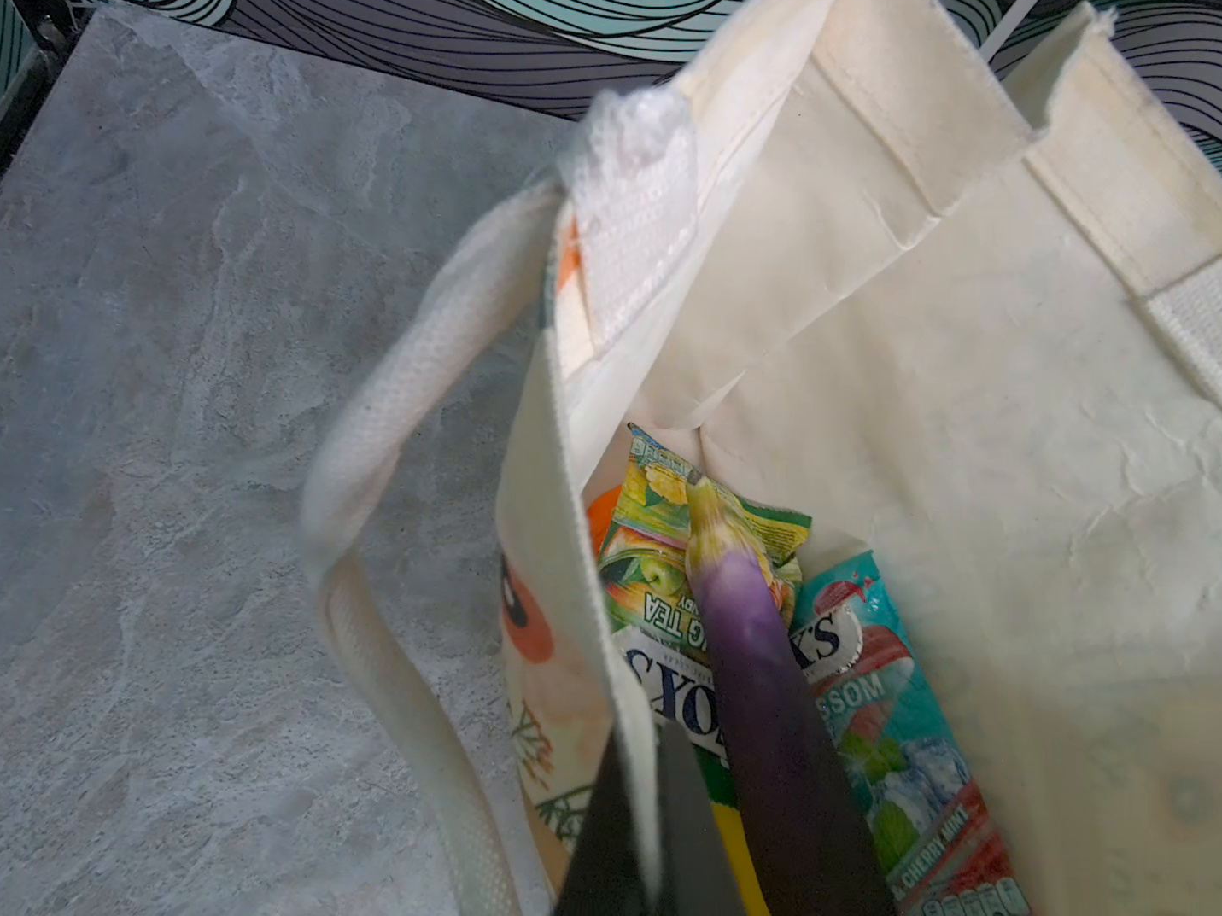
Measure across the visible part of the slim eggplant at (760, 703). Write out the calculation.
Actual span ≈ 4.1 cm
Edge pixels: (718, 718), (809, 688)
Span in pixels = √((809 - 718)² + (718 - 688)²) = 96 px
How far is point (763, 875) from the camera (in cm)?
23.0
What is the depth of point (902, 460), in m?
0.276
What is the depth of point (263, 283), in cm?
37.6
